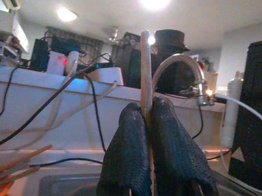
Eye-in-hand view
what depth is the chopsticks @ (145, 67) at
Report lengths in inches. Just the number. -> 4.1
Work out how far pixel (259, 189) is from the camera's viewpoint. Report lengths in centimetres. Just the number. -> 51.2
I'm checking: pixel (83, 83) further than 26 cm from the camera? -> Yes.
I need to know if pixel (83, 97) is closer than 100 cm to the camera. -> Yes.
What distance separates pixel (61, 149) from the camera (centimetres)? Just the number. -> 47.8
